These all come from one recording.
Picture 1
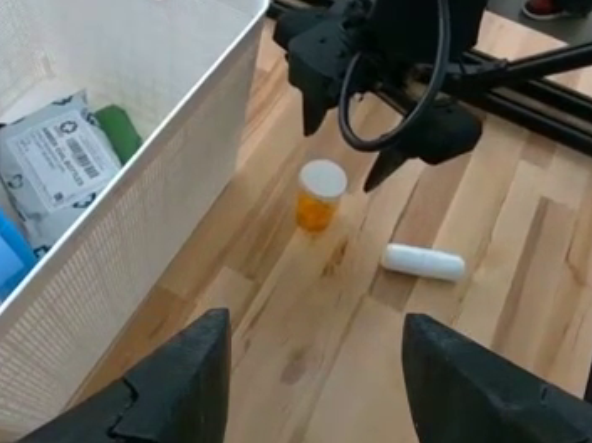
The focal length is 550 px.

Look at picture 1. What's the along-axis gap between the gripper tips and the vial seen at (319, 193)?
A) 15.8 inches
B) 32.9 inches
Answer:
A
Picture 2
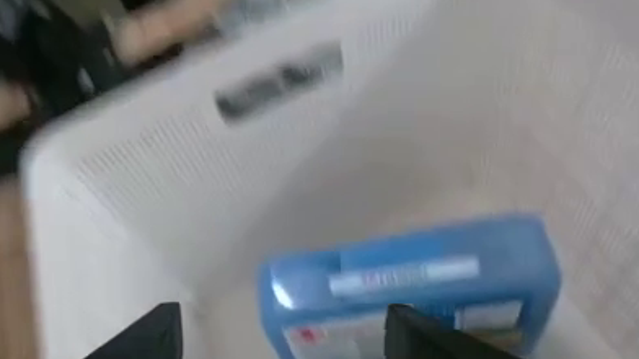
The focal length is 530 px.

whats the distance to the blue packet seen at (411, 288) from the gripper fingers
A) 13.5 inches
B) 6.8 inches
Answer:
B
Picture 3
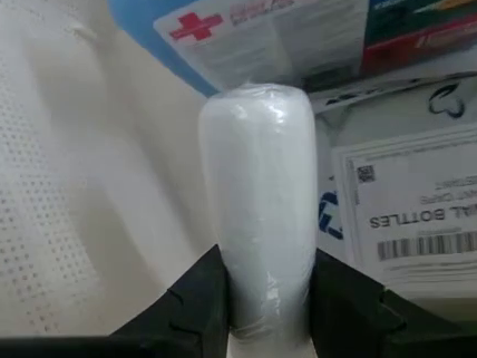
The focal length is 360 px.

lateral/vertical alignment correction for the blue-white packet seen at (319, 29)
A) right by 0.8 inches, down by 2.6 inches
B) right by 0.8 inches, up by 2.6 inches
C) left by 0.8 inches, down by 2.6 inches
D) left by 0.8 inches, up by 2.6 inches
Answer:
B
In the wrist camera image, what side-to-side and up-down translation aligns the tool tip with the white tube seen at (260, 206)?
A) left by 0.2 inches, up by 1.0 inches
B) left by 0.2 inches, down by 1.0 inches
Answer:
A
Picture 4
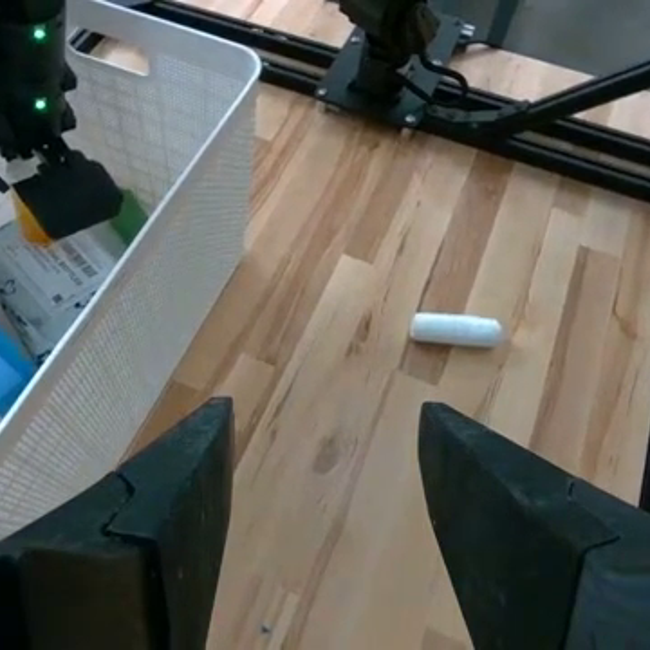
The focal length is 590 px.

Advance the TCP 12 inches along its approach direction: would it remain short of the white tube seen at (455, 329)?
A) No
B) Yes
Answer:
B
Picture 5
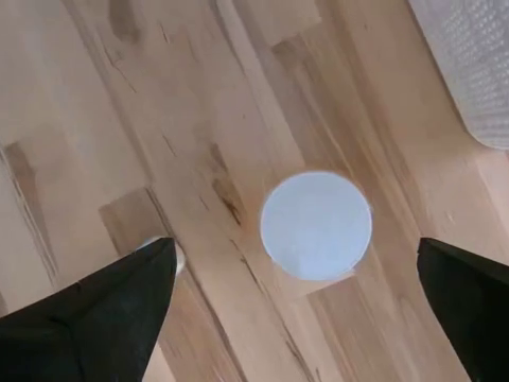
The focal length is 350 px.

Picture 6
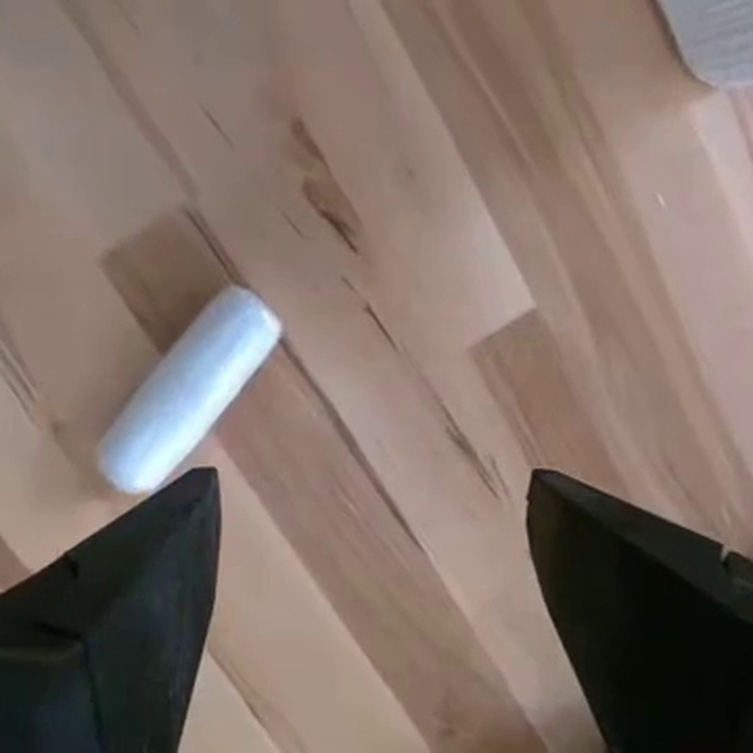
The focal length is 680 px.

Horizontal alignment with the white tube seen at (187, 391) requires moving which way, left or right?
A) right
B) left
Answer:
B
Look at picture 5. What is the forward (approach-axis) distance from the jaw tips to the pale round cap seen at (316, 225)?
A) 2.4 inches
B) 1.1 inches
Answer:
B
